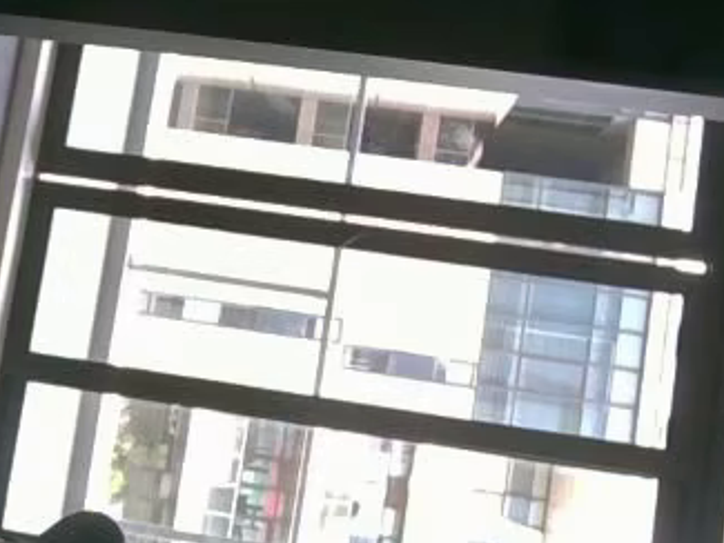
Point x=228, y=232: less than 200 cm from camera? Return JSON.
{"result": false}
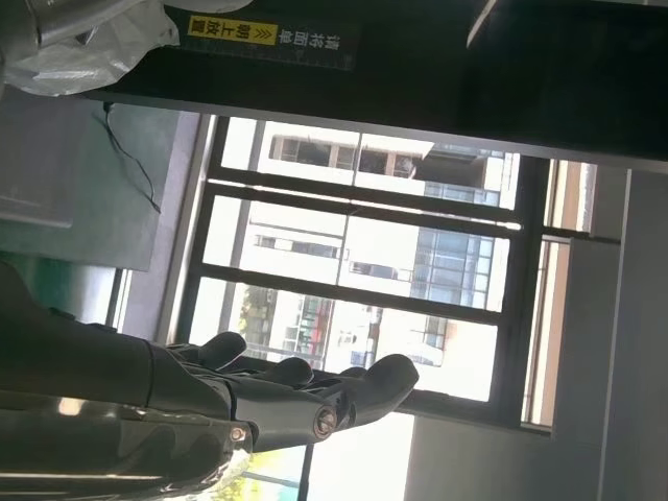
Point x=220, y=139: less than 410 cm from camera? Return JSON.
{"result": true}
